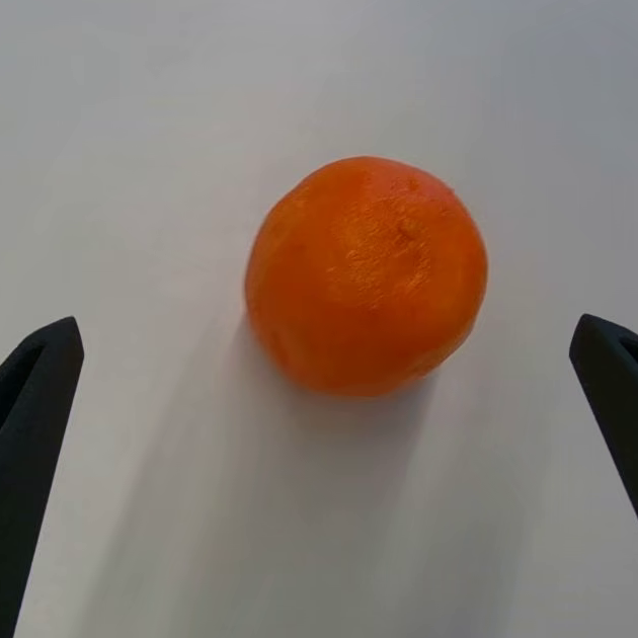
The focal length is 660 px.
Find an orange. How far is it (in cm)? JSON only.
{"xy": [369, 257], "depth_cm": 17.9}
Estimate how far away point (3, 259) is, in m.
0.233
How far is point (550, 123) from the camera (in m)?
0.282
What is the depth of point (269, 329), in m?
0.199
